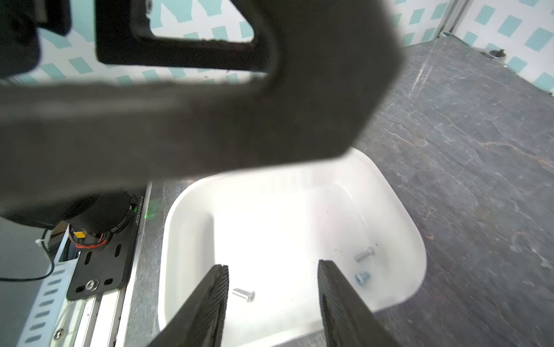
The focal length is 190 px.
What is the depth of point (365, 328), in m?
0.061
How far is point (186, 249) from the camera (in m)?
0.223
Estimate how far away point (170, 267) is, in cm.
19.1
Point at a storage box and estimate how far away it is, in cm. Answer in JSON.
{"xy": [167, 228], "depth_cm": 20.8}
